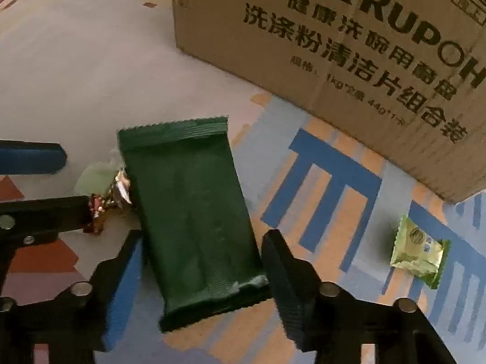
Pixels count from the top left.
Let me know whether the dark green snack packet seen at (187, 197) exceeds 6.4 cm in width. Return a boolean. false
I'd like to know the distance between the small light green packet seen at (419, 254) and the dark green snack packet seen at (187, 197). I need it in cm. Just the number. 12.5
